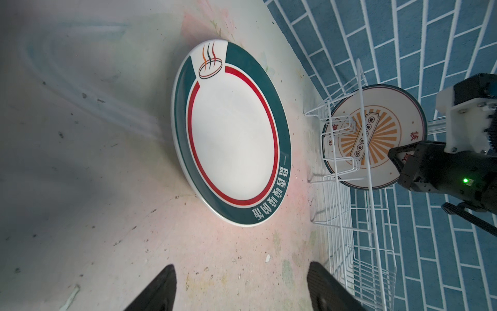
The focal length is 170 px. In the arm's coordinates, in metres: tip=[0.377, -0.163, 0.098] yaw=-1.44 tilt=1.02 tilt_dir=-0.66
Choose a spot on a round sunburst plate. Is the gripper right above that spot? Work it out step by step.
Round sunburst plate: at (374, 140)
Going straight down, the gripper lands at: (168, 241)
Gap right in the picture ≈ 0.346 m
Gap up in the picture ≈ 0.141 m
Picture right, in the arm's axes = (cos(yaw), sin(yaw)) = (cos(-1.44), sin(-1.44)) = (0.130, -0.991)
Picture up, in the arm's axes = (-sin(yaw), cos(yaw)) = (0.991, 0.130)
Move = gap right * picture right + gap up * picture up = 0.346 * (0.130, -0.991) + 0.141 * (0.991, 0.130) = (0.185, -0.325) m
Goal = tip + move = (0.377, -0.163) + (0.185, -0.325) = (0.562, -0.488) m
Length of the move = sqrt(0.185^2 + (-0.325)^2) = 0.374 m
Lined up (within 0.02 m)? 0.374 >= 0.02, so no
